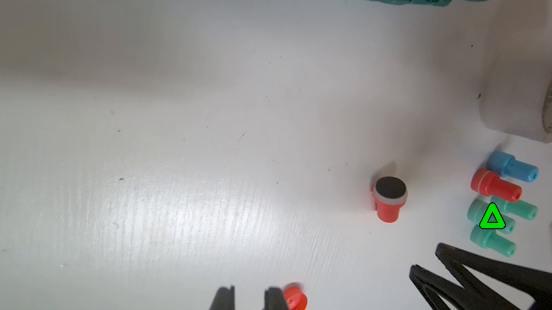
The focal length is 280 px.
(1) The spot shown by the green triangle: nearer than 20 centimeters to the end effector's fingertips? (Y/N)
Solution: N
